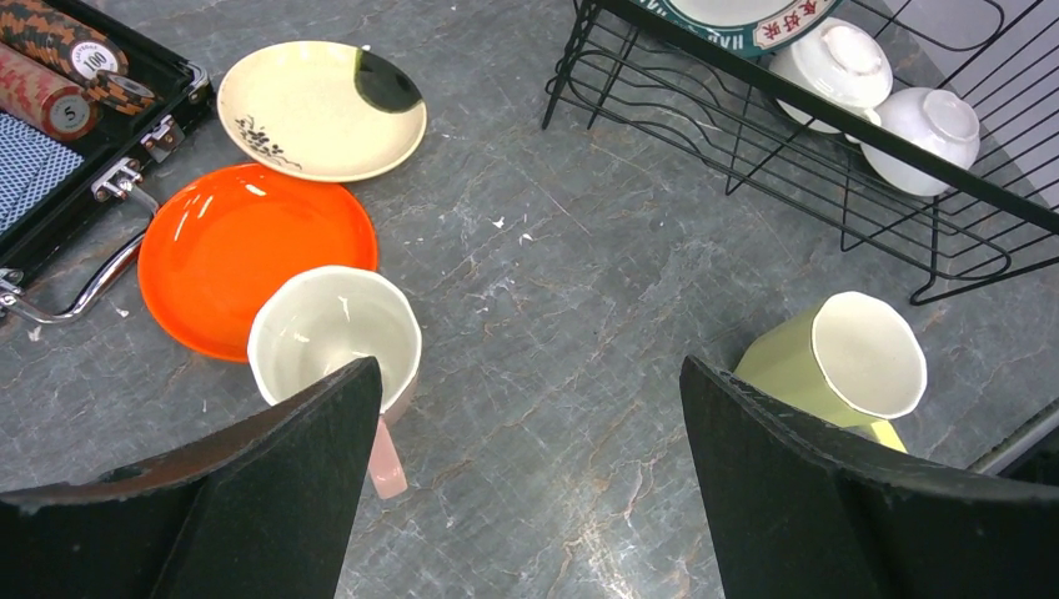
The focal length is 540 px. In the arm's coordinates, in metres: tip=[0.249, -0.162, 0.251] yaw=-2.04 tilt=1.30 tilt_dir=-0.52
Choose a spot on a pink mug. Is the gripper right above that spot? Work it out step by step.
Pink mug: pixel (336, 317)
Going straight down, the gripper lands at: (464, 467)
Offset right in the image ~ -0.080 m
Offset up in the image ~ 0.067 m
Image right, in the arm's axes = (cos(yaw), sin(yaw)) = (cos(-2.04), sin(-2.04)) = (-0.452, -0.892)
Image up, in the arm's axes = (-sin(yaw), cos(yaw)) = (0.892, -0.452)
Move = offset right * image right + offset up * image up = -0.080 * (-0.452, -0.892) + 0.067 * (0.892, -0.452) = (0.096, 0.041) m
Goal = tip + move = (0.249, -0.162) + (0.096, 0.041) = (0.345, -0.121) m
Length of the move = sqrt(0.096**2 + 0.041**2) = 0.104 m
Lined up (within 0.02 m)? 0.104 >= 0.02, so no
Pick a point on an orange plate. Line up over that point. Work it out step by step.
Orange plate: pixel (255, 225)
Going straight down, the gripper lands at: (464, 467)
Offset right in the image ~ -0.159 m
Offset up in the image ~ 0.161 m
Image right, in the arm's axes = (cos(yaw), sin(yaw)) = (cos(-2.04), sin(-2.04)) = (-0.452, -0.892)
Image up, in the arm's axes = (-sin(yaw), cos(yaw)) = (0.892, -0.452)
Move = offset right * image right + offset up * image up = -0.159 * (-0.452, -0.892) + 0.161 * (0.892, -0.452) = (0.215, 0.069) m
Goal = tip + move = (0.249, -0.162) + (0.215, 0.069) = (0.464, -0.093) m
Length of the move = sqrt(0.215**2 + 0.069**2) = 0.226 m
Lined up before moving (within 0.02 m)? 0.226 >= 0.02, so no
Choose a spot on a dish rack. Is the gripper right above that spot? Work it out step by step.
Dish rack: pixel (674, 87)
Going straight down, the gripper lands at: (464, 467)
Offset right in the image ~ 0.167 m
Offset up in the image ~ 0.323 m
Image right, in the arm's axes = (cos(yaw), sin(yaw)) = (cos(-2.04), sin(-2.04)) = (-0.452, -0.892)
Image up, in the arm's axes = (-sin(yaw), cos(yaw)) = (0.892, -0.452)
Move = offset right * image right + offset up * image up = 0.167 * (-0.452, -0.892) + 0.323 * (0.892, -0.452) = (0.213, -0.295) m
Goal = tip + move = (0.249, -0.162) + (0.213, -0.295) = (0.462, -0.457) m
Length of the move = sqrt(0.213**2 + (-0.295)**2) = 0.364 m
Lined up (within 0.02 m)? 0.364 >= 0.02, so no
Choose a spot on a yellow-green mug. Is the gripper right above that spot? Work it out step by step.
Yellow-green mug: pixel (862, 350)
Going straight down, the gripper lands at: (464, 467)
Offset right in the image ~ 0.259 m
Offset up in the image ~ 0.072 m
Image right, in the arm's axes = (cos(yaw), sin(yaw)) = (cos(-2.04), sin(-2.04)) = (-0.452, -0.892)
Image up, in the arm's axes = (-sin(yaw), cos(yaw)) = (0.892, -0.452)
Move = offset right * image right + offset up * image up = 0.259 * (-0.452, -0.892) + 0.072 * (0.892, -0.452) = (-0.053, -0.264) m
Goal = tip + move = (0.249, -0.162) + (-0.053, -0.264) = (0.196, -0.426) m
Length of the move = sqrt((-0.053)**2 + (-0.264)**2) = 0.269 m
Lined up (within 0.02 m)? 0.269 >= 0.02, so no
